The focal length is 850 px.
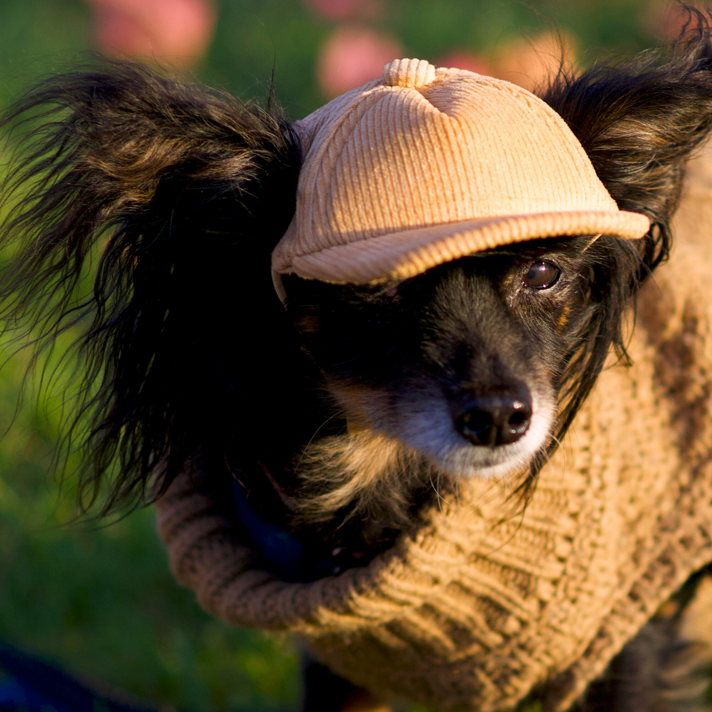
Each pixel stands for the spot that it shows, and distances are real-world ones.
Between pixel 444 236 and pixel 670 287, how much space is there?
77 cm

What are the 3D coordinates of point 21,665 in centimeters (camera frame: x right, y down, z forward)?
(-76, 70, 193)

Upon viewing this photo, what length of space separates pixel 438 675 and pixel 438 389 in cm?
59

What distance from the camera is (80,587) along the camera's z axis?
2523 millimetres

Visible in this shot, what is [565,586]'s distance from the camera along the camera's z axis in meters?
1.43

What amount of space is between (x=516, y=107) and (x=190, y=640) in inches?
72.1

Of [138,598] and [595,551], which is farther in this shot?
[138,598]

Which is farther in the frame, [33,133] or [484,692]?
[484,692]

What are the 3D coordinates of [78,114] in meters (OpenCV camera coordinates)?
(-0.38, -0.34, 1.19)

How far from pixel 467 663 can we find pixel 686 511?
0.48 meters

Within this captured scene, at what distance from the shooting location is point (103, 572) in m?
2.55

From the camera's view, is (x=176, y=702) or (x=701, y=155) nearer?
(x=701, y=155)

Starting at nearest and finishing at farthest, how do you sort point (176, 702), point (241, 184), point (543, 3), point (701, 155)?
point (241, 184) < point (701, 155) < point (176, 702) < point (543, 3)

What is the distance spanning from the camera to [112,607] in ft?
8.15

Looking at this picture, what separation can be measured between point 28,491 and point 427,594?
1906mm

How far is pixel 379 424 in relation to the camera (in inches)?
54.4

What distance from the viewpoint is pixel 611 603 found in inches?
59.3

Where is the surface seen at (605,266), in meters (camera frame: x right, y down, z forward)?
(0.41, -0.15, 1.41)

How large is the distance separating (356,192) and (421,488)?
0.64 meters

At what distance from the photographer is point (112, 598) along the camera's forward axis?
8.25 feet

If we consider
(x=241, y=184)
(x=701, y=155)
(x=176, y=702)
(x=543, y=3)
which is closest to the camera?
(x=241, y=184)

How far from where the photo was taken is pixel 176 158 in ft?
3.97

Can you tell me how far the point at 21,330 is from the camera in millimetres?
1830
